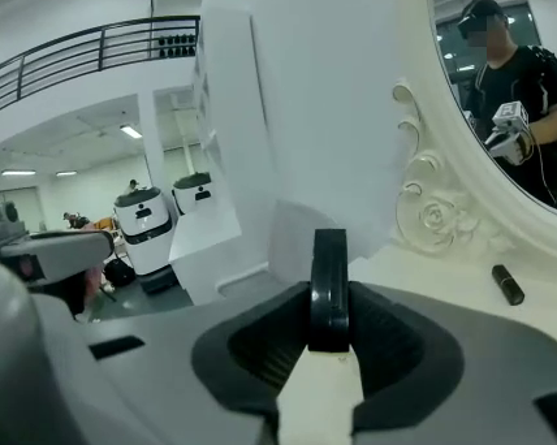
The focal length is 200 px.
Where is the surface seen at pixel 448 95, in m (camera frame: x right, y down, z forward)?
(0.232, -0.176, 0.172)

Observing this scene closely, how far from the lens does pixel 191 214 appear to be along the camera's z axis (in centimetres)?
178.2

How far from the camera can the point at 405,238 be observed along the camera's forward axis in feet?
1.09

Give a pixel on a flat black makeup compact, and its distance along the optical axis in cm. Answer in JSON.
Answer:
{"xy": [331, 288], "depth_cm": 9.9}

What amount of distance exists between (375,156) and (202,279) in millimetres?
903

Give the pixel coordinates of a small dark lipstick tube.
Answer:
(505,283)

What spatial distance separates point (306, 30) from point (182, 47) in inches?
131.29

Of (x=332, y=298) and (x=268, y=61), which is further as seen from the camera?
(x=268, y=61)

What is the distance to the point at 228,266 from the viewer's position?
98.1 cm

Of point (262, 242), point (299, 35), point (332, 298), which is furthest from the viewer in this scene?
point (262, 242)

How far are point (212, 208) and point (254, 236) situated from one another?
35.20 inches

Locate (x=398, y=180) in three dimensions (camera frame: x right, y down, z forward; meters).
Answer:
(0.267, -0.090, 0.377)

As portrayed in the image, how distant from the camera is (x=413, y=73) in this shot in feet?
0.63

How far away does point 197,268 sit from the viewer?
0.93 metres

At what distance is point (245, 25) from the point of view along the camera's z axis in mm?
727

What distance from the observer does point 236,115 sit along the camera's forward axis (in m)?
0.84

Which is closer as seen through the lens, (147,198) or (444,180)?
(444,180)

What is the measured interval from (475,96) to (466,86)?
0.02 metres

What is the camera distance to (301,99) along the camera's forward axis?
59.4cm
